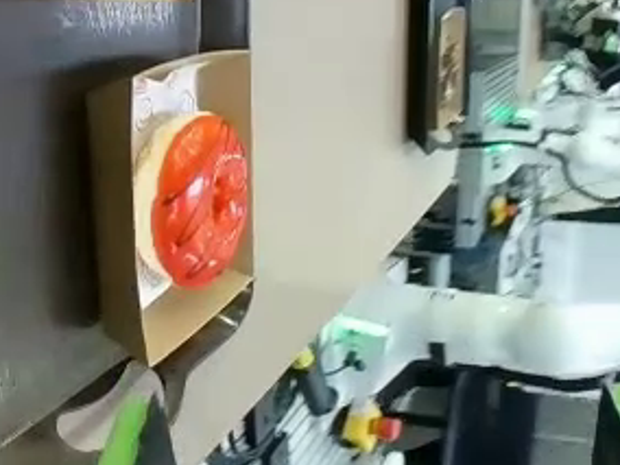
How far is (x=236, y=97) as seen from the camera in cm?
46.2

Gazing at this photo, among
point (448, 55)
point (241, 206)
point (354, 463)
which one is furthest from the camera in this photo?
point (354, 463)

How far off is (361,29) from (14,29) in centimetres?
47.5

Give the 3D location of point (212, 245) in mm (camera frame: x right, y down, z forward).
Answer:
(-53, 8, 431)

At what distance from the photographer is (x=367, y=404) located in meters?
1.289

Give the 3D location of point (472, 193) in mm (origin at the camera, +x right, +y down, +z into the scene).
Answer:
(547, -129, 2624)

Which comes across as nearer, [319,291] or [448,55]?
[319,291]

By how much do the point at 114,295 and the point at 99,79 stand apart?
106mm

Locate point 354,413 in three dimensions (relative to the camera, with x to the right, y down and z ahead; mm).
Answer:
(71, 301, 1289)

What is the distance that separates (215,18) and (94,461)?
0.849 feet

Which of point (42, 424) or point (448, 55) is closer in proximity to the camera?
point (42, 424)

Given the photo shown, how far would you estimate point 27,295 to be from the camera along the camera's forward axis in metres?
0.345

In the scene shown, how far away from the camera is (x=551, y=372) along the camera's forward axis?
109.2 cm

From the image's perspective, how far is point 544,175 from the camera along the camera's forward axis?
2974 mm

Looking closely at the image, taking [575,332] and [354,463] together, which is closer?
[575,332]

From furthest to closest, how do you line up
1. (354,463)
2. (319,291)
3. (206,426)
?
(354,463) → (319,291) → (206,426)

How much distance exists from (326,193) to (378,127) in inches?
6.05

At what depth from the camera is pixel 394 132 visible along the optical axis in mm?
891

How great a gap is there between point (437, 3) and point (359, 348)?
0.541 metres

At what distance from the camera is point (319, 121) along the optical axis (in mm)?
672

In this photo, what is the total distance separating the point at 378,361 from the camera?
1.208 m

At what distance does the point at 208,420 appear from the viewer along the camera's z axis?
0.533 m

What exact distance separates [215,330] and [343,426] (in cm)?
86.8
